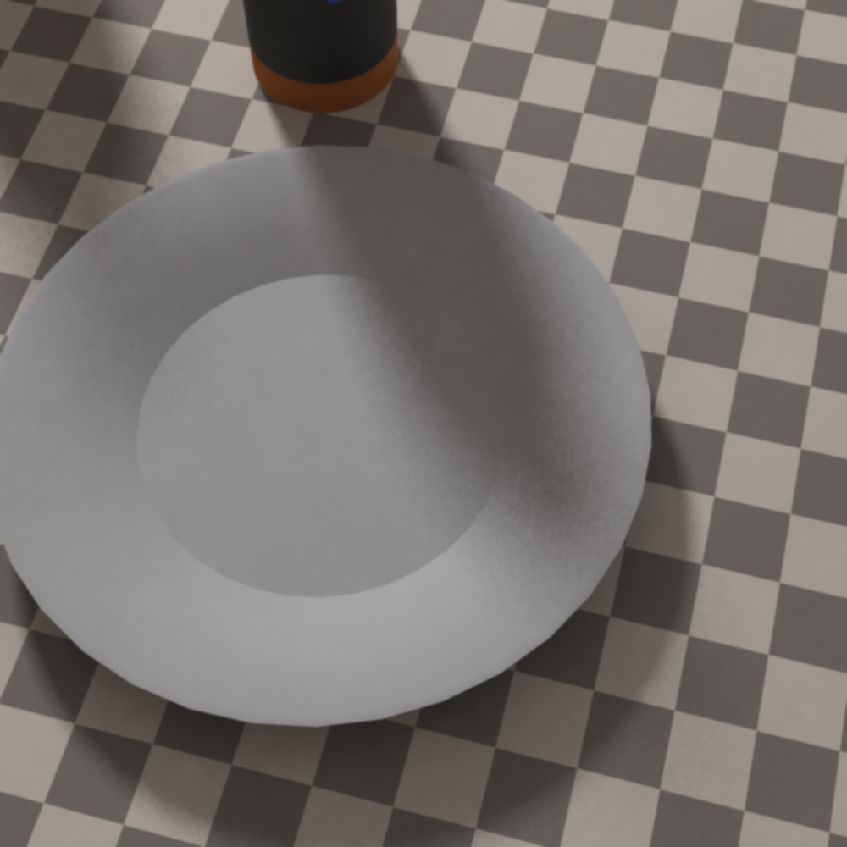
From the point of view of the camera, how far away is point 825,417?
460 mm

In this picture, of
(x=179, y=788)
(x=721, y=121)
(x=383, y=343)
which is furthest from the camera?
(x=721, y=121)

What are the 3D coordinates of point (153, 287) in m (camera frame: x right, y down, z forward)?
(-0.086, -0.043, 0.473)

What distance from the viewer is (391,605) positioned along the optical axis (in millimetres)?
422

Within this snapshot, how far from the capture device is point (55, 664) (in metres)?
0.421

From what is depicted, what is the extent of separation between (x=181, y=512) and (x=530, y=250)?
0.138m

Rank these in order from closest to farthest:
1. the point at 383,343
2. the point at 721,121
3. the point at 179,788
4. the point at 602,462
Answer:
the point at 179,788 < the point at 602,462 < the point at 383,343 < the point at 721,121

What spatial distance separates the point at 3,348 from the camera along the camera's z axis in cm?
45.3

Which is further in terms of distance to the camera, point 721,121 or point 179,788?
point 721,121

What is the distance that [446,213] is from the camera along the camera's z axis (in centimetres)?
48.2

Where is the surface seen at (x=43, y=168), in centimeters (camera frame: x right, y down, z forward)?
(-13.1, -8.8, 51.0)

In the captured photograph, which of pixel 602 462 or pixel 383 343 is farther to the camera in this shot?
pixel 383 343

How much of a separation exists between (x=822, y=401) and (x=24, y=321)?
250 millimetres

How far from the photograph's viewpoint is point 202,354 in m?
0.468

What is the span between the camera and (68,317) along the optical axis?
18.20 inches

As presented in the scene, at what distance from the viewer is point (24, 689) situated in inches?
16.45

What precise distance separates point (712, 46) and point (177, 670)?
0.978 ft

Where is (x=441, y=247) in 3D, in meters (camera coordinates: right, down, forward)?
(0.006, -0.057, 0.480)

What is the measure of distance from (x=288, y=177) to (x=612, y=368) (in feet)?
0.415

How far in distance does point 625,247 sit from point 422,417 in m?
0.096

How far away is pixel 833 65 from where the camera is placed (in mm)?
532

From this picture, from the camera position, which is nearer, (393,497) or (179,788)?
(179,788)

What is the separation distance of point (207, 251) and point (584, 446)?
0.139 m
